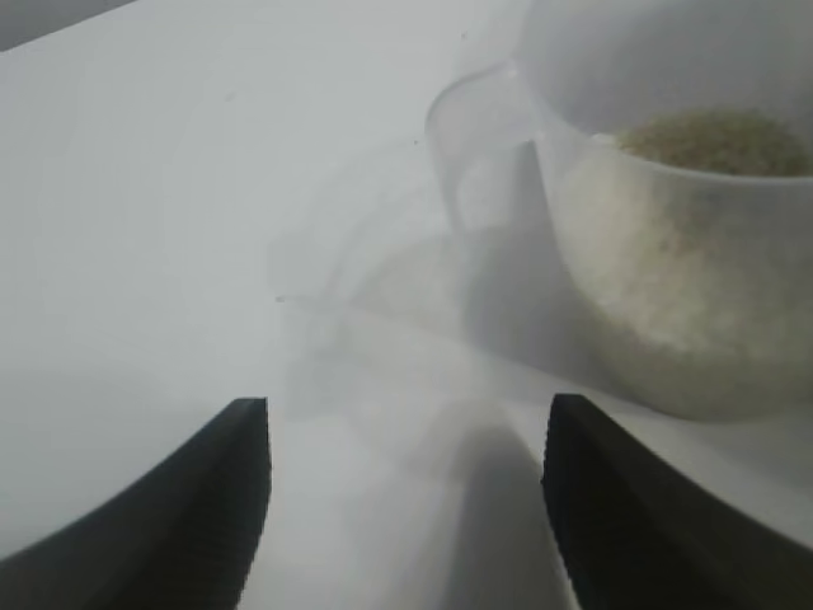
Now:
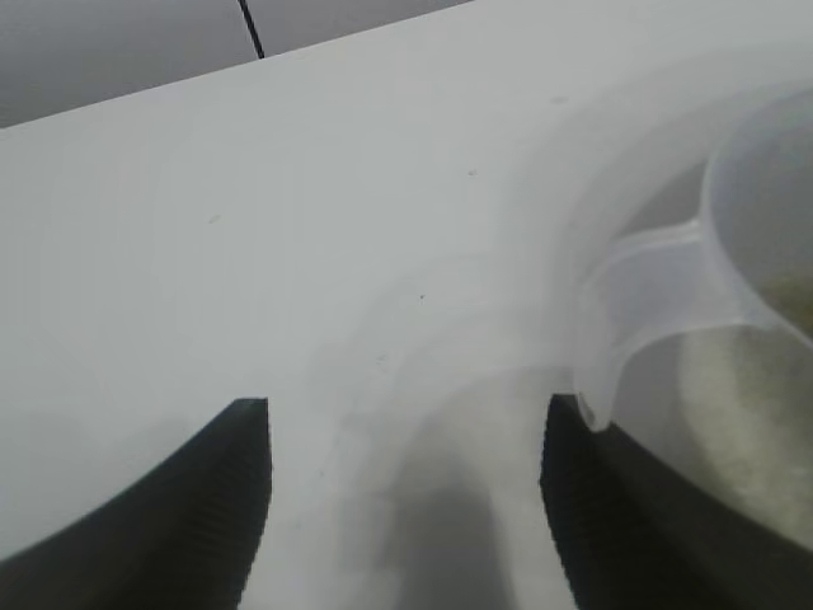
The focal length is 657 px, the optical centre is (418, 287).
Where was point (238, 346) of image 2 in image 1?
[245, 213]
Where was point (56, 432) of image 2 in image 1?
[95, 295]
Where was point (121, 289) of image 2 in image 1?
[139, 175]
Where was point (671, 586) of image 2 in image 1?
on the gripper
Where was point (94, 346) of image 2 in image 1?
[120, 224]
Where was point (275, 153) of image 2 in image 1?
[268, 42]
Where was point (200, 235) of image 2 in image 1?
[205, 123]
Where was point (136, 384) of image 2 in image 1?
[159, 251]
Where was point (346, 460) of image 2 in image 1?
[343, 295]
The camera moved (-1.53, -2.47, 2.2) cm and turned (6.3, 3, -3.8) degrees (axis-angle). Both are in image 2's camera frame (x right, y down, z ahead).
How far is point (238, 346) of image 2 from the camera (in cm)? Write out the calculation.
In image 1: (245, 213)
Lens distortion: small
Without the rotation = (245, 213) rotated by (-6.3, -3, 3.8) degrees = (212, 272)
Shift in y = 272 - 346 = -74 px
Pixels from centre = 272 - 287 = -15 px
Depth = (focal length · move down - pixels from centre · move ahead) / shift = (657 · (-2.47) - (-15) · 2.2) / (-74) = (-1622.79 - (-33)) / (-74) = -1589.79 / (-74) = 21.5 cm
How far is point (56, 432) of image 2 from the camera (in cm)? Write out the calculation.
In image 1: (95, 295)
Lens distortion: small
Without the rotation = (95, 295) rotated by (-6.3, -3, 3.8) degrees = (47, 345)
Shift in y = 345 - 432 = -87 px
Pixels from centre = 345 - 287 = 58 px
Depth = (focal length · move down - pixels from centre · move ahead) / shift = (657 · (-2.47) - 58 · 2.2) / (-87) = (-1622.79 - 127.6) / (-87) = -1750.39 / (-87) = 20.1 cm
